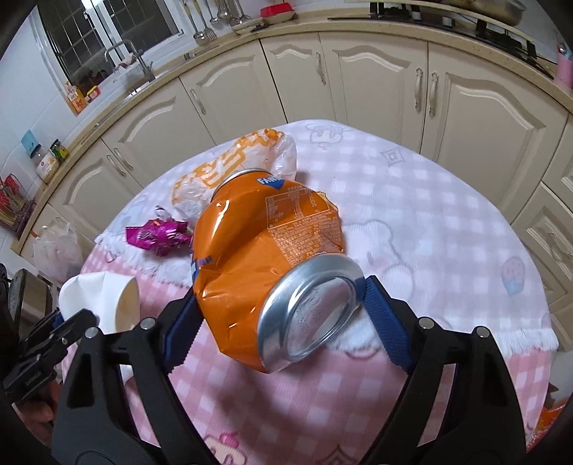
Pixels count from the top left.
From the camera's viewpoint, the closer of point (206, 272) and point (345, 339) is point (206, 272).
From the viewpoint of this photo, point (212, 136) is 99.4 centimeters away.
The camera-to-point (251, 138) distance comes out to 16.4 centimeters.
